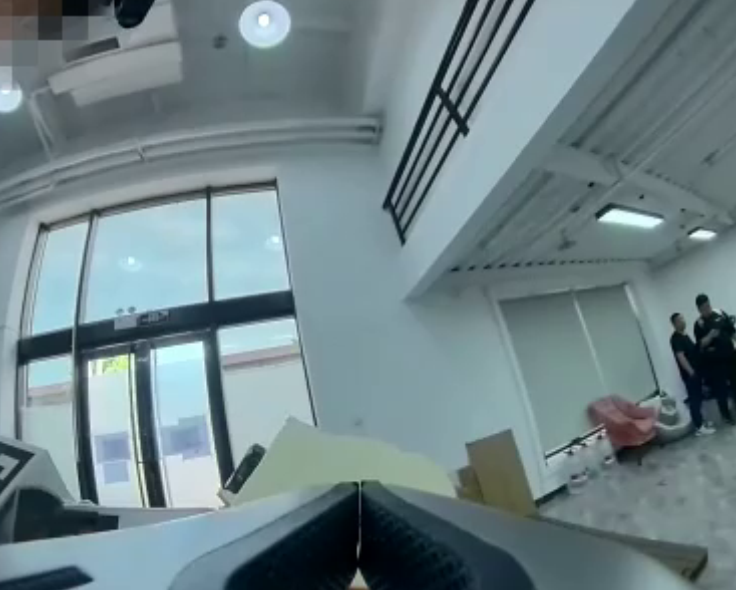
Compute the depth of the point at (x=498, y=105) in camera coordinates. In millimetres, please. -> about 1628 millimetres
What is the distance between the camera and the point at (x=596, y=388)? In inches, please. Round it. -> about 140 inches
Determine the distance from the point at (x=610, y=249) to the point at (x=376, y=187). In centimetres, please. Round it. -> about 359 centimetres
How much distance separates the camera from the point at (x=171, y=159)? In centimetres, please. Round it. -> about 342 centimetres
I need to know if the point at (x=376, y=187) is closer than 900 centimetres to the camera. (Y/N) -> Y
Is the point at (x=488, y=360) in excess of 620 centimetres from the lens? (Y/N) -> N
